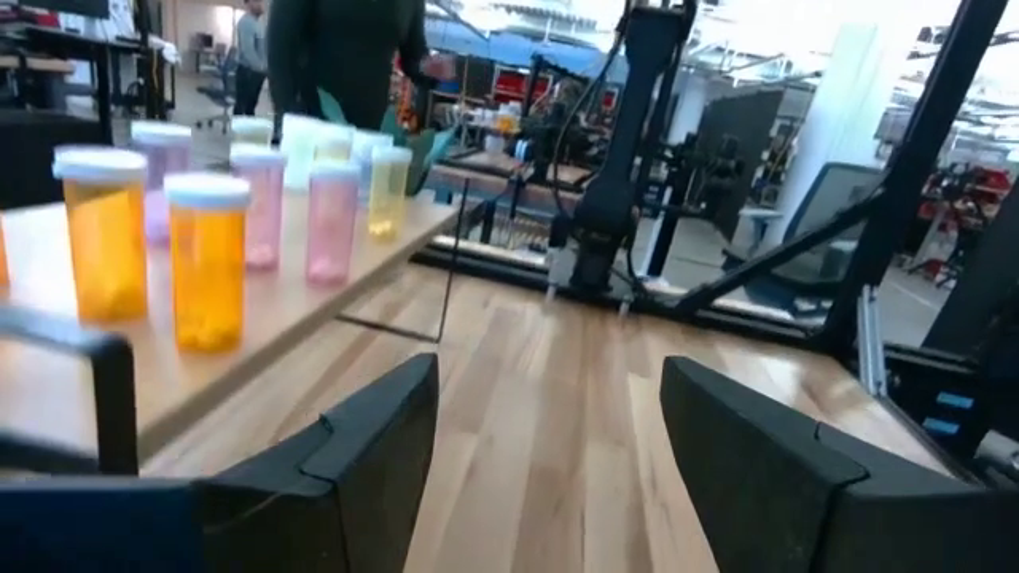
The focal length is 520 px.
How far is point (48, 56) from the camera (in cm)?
316.1
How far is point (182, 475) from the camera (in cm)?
32.0
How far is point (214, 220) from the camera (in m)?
0.170
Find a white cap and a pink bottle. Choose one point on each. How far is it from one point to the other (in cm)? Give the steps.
White cap: at (214, 191), depth ≈ 16.8 cm
Pink bottle: at (257, 159), depth ≈ 24.5 cm
Offset across the image ≈ 3.9 cm
Depth offset = 24.5 - 16.8 = 7.7 cm
Distance = √(offset across the image² + depth offset²) = √(3.9² + 7.7²) = 8.6 cm
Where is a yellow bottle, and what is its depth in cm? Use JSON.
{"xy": [101, 172], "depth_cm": 17.3}
